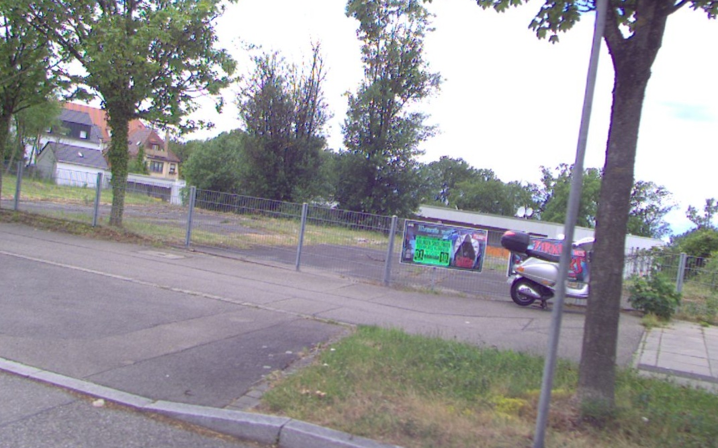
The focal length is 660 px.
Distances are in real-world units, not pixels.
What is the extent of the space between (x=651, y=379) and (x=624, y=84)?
2620 millimetres

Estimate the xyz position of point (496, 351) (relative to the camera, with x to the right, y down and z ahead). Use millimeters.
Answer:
(1295, 1173, 6346)

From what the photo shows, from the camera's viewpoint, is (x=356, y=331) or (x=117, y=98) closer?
(x=356, y=331)

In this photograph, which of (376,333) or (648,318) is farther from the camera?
(648,318)

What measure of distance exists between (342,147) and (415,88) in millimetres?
5282

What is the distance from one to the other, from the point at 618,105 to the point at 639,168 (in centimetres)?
45

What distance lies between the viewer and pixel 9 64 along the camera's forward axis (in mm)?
16845

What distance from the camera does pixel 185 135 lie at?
1553cm

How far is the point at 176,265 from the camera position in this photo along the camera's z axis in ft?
34.7

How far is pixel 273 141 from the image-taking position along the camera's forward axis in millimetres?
38020

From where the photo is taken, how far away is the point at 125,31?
14.1 metres

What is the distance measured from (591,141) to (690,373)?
12.8 feet

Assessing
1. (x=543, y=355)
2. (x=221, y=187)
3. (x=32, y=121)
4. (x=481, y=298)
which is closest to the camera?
(x=543, y=355)

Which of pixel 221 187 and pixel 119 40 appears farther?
pixel 221 187

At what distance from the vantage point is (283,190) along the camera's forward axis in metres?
38.8

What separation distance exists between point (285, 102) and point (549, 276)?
3000cm

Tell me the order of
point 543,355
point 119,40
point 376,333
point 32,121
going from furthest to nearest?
point 32,121 → point 119,40 → point 376,333 → point 543,355

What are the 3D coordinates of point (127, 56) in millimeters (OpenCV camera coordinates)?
(-4599, -3200, 13004)

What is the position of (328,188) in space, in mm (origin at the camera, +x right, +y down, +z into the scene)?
(-1815, -2046, 39215)

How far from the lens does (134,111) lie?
581 inches

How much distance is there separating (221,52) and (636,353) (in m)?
12.8

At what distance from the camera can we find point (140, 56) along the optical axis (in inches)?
516

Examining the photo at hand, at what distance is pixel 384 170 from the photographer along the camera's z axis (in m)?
36.8
